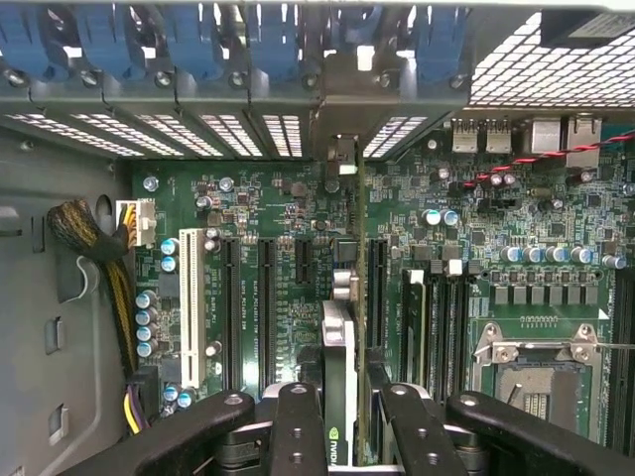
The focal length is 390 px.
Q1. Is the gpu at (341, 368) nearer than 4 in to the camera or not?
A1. no

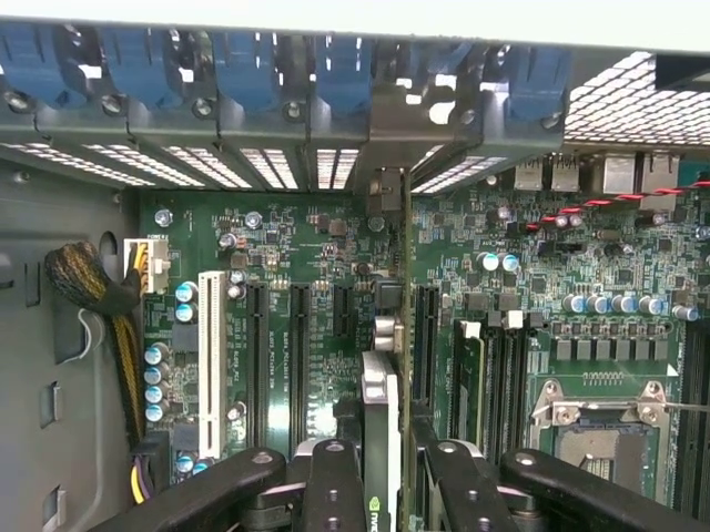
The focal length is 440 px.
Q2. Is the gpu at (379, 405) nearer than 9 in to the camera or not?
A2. yes

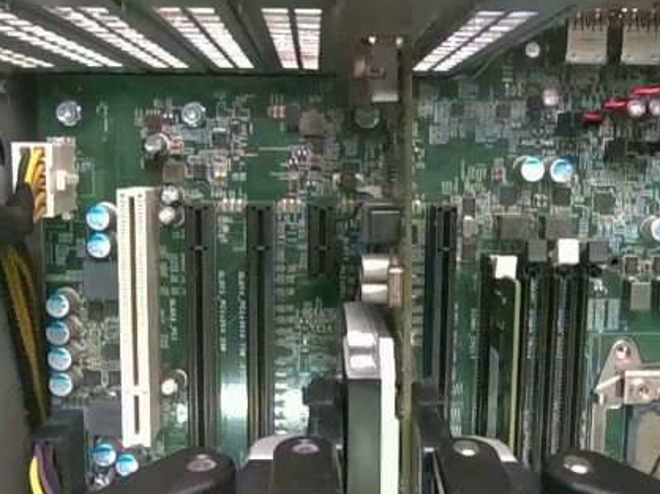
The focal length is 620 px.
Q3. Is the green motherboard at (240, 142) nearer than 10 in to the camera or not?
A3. yes

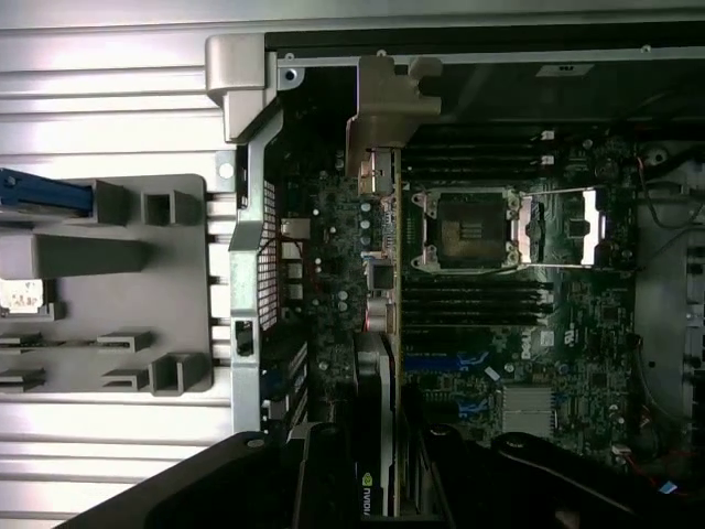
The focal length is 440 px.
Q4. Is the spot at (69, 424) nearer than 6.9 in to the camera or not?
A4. no

